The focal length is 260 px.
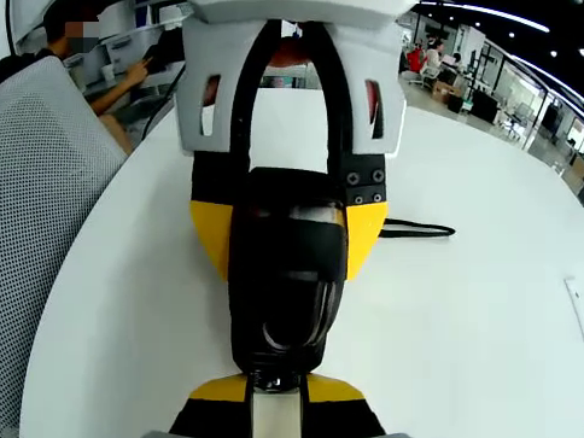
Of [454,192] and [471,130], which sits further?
[471,130]

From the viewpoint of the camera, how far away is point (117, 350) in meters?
0.12

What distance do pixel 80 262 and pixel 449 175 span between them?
415 mm

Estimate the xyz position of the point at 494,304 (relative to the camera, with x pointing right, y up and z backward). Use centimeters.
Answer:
(17.3, -6.4, -15.7)

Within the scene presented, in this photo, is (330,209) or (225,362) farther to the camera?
(225,362)

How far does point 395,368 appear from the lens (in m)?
0.12

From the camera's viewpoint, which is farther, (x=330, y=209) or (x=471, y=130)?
(x=471, y=130)

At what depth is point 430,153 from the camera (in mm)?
324

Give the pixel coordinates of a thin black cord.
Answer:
(413, 228)

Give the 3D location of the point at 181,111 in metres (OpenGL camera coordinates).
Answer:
(-0.047, 0.049, -0.099)

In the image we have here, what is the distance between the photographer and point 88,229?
0.18 m

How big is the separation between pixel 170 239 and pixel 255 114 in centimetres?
25.3

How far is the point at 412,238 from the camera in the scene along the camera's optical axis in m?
0.20

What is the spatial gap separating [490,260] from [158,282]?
0.29 m

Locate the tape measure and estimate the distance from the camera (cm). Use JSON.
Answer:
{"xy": [287, 275], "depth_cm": 8.5}

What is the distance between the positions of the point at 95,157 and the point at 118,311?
20.0cm

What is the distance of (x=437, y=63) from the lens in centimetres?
319.1

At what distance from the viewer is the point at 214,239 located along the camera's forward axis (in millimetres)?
118

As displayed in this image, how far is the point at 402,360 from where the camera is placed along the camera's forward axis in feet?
0.42
